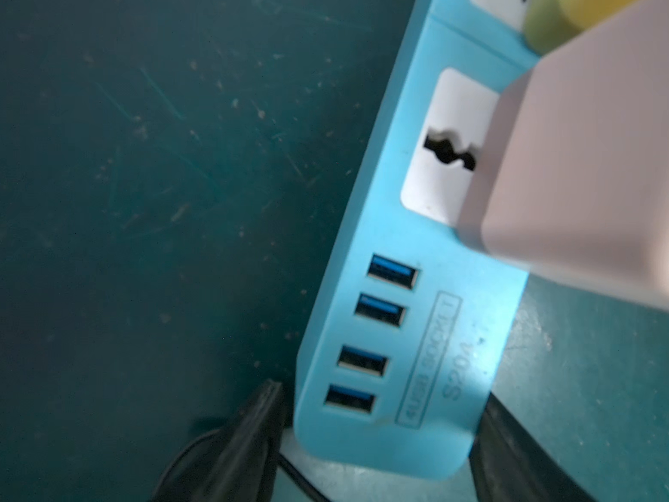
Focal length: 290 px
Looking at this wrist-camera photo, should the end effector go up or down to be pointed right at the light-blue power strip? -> In the picture, up.
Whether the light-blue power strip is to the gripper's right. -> Yes.
